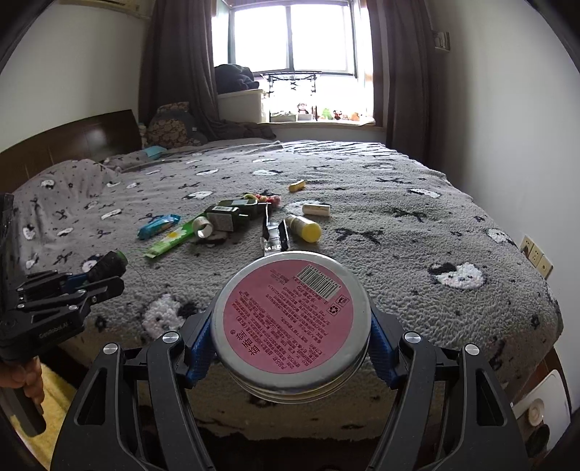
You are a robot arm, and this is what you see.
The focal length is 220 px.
what is distance between the tin @ <290, 322> and pixel <318, 149>
Report lengths in centimetres.
Answer: 114.3 cm
Where along the depth axis is pixel <393, 335>, counting from the camera (centimetres)?
Answer: 7.5 cm
What depth does the camera see the tin @ <290, 322> at (centimetres)?
Answer: 8.0 cm
How far into the scene is pixel <318, 149>, counting from the camera (centimetres)?
Answer: 110.0 cm
Which is nearer to us in this shot, pixel <371, 67> or pixel <356, 316>?
Answer: Pixel <356, 316>
Can you tell how far pixel <280, 123> is from the camera (centimetres)?
Answer: 165.6 cm
how much deeper in the frame is pixel <191, 103> than pixel <352, 198>
Report lengths in centimetres.
Answer: 101.6 cm
